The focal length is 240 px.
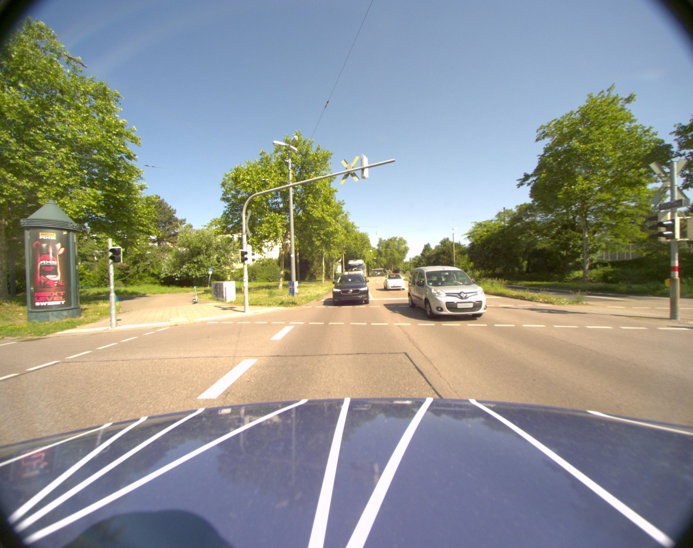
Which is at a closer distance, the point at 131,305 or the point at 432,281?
the point at 432,281

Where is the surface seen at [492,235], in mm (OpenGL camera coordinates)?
(18226, 5146, -30710)

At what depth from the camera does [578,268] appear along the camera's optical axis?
2445cm

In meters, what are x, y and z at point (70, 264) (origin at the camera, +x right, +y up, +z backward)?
(-12.51, 0.56, -10.97)

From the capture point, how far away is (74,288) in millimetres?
11080

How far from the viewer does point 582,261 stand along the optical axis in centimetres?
2284

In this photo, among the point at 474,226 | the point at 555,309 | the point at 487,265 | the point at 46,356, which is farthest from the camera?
the point at 474,226

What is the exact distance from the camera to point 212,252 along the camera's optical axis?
3377cm

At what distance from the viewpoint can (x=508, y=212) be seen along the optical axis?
1289 inches

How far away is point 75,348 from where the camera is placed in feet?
22.0

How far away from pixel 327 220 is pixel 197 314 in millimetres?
13628

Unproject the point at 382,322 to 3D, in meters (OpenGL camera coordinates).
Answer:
(1.20, -1.59, -8.53)

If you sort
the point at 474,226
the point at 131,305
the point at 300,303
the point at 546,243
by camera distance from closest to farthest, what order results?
the point at 300,303 → the point at 131,305 → the point at 546,243 → the point at 474,226

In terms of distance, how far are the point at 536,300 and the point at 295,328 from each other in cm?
1085

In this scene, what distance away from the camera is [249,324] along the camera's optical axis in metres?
9.16

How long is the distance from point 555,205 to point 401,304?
14.8 metres

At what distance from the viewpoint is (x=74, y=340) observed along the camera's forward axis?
25.7ft

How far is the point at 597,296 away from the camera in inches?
585

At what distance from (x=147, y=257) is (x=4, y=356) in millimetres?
33717

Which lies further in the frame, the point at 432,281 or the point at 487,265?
the point at 487,265

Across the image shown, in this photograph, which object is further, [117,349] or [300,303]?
[300,303]

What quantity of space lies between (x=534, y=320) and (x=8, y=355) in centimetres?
1490

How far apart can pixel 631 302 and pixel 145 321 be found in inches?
889
